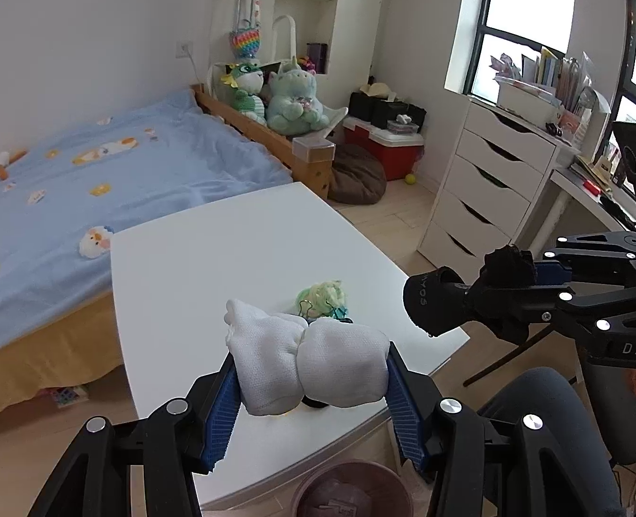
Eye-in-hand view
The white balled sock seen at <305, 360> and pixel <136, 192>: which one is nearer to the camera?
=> I'd say the white balled sock seen at <305, 360>.
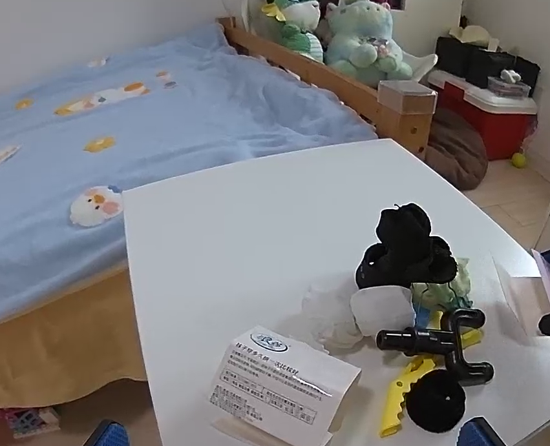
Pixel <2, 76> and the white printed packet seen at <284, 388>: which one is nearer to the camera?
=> I'd say the white printed packet seen at <284, 388>.
